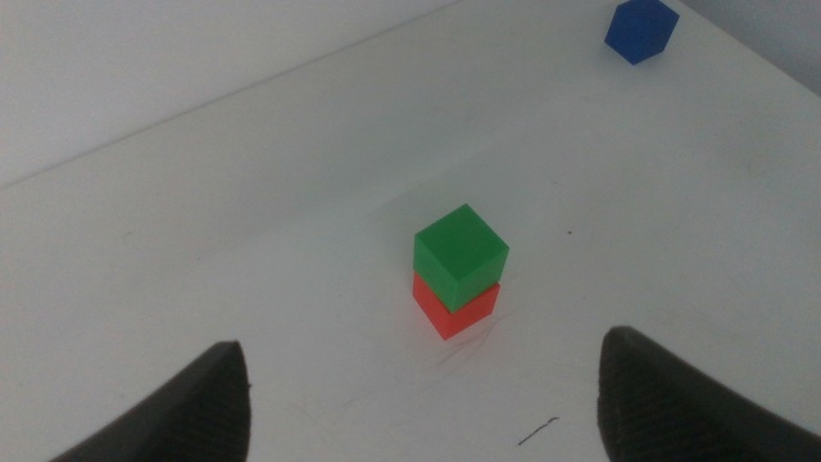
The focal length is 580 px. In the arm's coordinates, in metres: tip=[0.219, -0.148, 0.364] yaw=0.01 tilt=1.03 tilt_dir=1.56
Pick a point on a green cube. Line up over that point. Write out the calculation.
Green cube: pixel (459, 250)
Where the gripper would land: below the image
Error right in the image ≈ 0.034 m
Error up in the image ≈ 0.187 m
Image right, in the arm's axes = (cos(yaw), sin(yaw)) = (cos(0.01), sin(0.01)) = (1.000, 0.010)
Image up, in the arm's axes = (-sin(yaw), cos(yaw)) = (-0.010, 1.000)
Move = error right × image right + error up × image up = 0.034 × (1.000, 0.010) + 0.187 × (-0.010, 1.000) = (0.032, 0.187) m
Goal = tip + move = (0.219, -0.148) + (0.032, 0.187) = (0.251, 0.039) m
Length of the move = √(0.032² + 0.187²) = 0.190 m
Lined up to begin with (within 0.02 m)? 0.190 ≥ 0.02, so no
